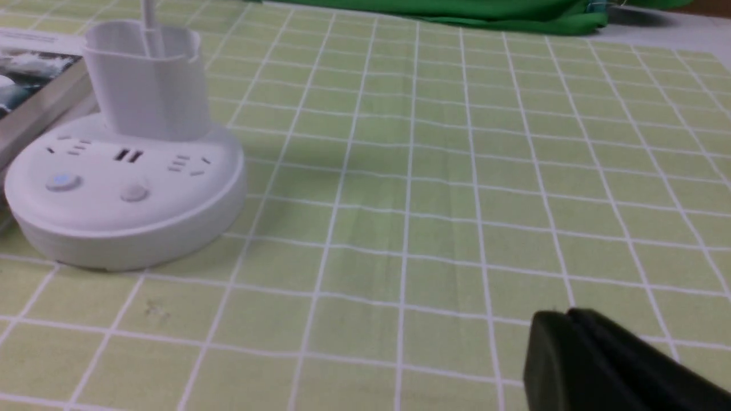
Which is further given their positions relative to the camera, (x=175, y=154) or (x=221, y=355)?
(x=175, y=154)

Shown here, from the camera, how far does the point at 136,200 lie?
288mm

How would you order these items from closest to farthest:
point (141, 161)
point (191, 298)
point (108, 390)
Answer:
1. point (108, 390)
2. point (191, 298)
3. point (141, 161)

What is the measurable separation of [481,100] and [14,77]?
0.372 m

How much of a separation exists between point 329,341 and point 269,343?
0.099 ft

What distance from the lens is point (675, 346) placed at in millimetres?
284

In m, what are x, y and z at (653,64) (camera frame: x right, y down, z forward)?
(0.308, -0.168, 0.578)

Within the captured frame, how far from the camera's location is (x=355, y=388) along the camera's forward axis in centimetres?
24.9

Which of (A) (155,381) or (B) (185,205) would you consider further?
(B) (185,205)

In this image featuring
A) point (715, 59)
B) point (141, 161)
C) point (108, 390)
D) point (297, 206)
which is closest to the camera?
point (108, 390)

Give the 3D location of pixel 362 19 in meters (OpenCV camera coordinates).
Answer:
(-0.016, -0.229, 0.608)

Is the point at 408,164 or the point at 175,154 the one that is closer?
the point at 175,154

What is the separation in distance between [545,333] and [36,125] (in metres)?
0.374

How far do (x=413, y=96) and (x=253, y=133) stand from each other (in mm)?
155

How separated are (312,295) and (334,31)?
0.379 metres

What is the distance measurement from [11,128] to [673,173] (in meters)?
0.478

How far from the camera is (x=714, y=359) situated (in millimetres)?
279

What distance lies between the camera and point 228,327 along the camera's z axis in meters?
0.270

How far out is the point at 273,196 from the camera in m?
0.352

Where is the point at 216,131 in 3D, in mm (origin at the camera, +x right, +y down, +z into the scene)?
(-107, -56, 348)

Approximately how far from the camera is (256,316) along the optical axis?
27.6 centimetres

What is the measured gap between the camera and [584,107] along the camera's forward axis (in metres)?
0.485

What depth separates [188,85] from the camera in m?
0.319
